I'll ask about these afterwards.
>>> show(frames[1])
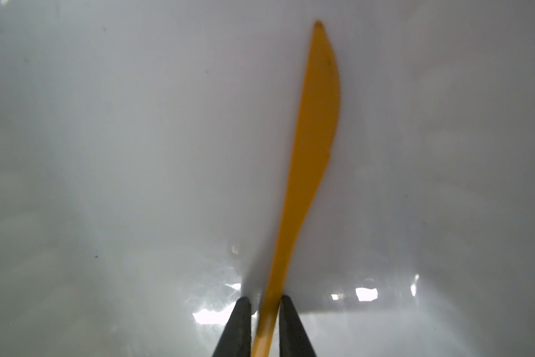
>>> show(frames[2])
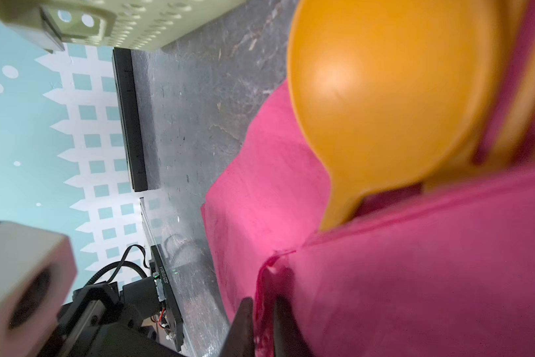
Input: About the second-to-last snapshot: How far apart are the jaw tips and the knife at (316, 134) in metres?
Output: Approx. 0.072 metres
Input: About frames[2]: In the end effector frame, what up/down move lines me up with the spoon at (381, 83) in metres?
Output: Up by 0.085 metres
